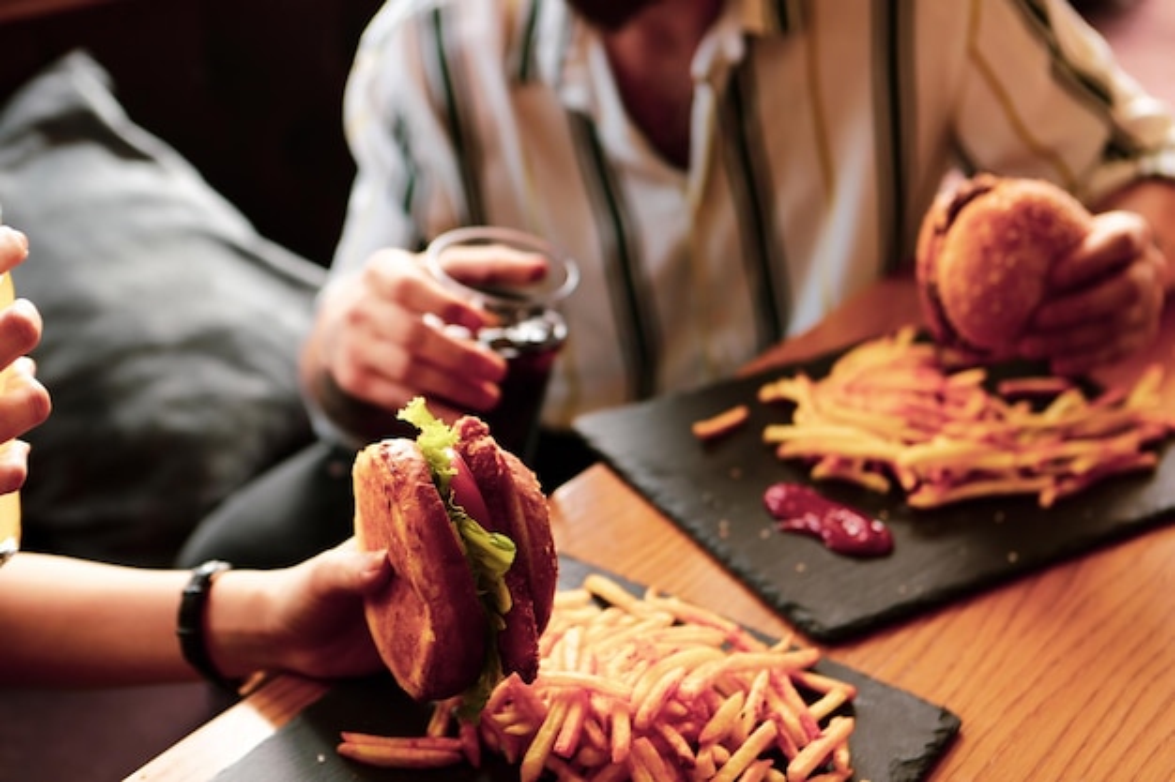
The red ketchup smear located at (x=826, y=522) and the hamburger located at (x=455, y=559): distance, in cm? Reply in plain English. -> Approximately 26.4cm.
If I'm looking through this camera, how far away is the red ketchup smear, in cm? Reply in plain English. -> Looks like 99.0cm.
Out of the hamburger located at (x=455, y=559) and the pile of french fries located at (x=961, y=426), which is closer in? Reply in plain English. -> The hamburger.
